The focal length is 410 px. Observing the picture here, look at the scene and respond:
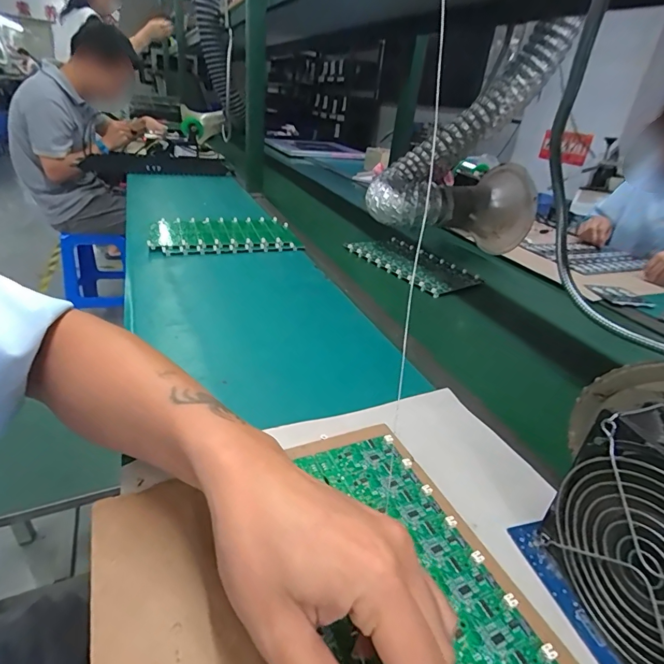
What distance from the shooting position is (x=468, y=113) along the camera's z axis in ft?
2.706

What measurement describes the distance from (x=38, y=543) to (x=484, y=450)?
1.147 metres

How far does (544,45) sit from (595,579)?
0.897m

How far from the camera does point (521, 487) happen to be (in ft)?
1.109

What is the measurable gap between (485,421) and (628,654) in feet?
0.645

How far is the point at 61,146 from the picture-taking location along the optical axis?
1.472 meters

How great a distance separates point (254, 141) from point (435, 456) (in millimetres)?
962

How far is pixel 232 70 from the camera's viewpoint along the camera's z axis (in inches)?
54.54

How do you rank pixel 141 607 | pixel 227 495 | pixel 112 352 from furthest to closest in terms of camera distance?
pixel 112 352 → pixel 141 607 → pixel 227 495

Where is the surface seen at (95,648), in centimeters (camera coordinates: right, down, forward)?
(-12.4, 16.6, 21.8)

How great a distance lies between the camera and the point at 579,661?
0.766ft

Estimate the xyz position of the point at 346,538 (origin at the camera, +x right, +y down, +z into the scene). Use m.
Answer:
(0.006, 0.089, 0.179)

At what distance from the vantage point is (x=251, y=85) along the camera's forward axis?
3.345ft

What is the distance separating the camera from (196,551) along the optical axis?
0.872 ft

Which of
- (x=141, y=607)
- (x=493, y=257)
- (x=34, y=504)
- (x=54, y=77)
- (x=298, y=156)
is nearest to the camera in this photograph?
(x=141, y=607)

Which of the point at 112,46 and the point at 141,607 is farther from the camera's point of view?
the point at 112,46

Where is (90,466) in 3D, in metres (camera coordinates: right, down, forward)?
(-0.370, 0.206, 0.635)

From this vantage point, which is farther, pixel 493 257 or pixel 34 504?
pixel 493 257

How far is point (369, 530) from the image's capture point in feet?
0.605

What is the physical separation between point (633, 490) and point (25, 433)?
74.4cm

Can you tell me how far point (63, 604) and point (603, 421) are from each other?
51.5cm

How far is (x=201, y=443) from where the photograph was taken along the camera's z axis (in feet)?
0.727

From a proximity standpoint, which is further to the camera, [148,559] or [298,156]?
[298,156]
